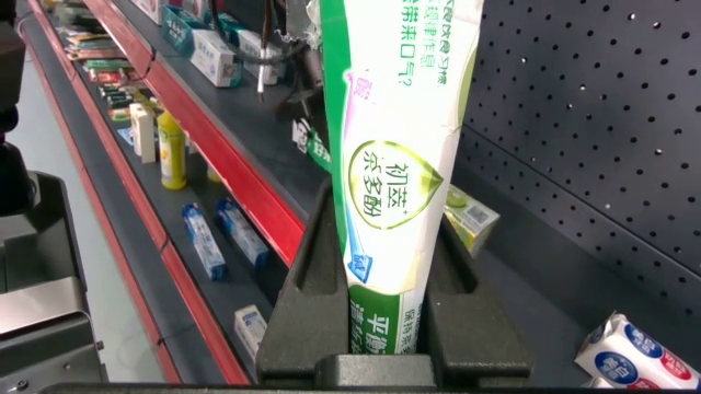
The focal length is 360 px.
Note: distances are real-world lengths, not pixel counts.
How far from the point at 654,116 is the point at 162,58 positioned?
63.0cm

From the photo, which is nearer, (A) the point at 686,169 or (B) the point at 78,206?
(A) the point at 686,169

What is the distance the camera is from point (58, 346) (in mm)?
363

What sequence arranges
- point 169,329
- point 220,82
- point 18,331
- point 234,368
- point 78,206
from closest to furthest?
point 18,331
point 220,82
point 234,368
point 169,329
point 78,206

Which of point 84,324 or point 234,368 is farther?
point 234,368

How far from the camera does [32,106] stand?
5.861ft

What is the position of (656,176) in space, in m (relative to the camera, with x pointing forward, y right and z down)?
(0.366, 0.319, -0.019)

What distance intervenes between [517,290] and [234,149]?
348 millimetres

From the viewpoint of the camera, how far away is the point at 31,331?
34.5 centimetres

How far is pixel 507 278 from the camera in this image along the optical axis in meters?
0.385

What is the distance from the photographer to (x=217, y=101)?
490 millimetres

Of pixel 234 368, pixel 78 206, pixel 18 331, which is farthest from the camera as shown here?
pixel 78 206

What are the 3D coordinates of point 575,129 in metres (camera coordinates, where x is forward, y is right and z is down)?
(0.408, 0.261, -0.076)

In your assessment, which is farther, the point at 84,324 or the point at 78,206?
the point at 78,206

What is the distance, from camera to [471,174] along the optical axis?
52.2 cm

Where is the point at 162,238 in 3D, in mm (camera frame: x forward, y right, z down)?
(816, -429, 99)

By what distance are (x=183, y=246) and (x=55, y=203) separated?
0.342 meters

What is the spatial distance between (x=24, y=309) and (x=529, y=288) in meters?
0.522

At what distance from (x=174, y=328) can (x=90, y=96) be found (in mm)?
791

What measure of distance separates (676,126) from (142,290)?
1.296 metres

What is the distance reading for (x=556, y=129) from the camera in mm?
422

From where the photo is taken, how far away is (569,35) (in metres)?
0.384

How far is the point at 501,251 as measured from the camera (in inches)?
16.39
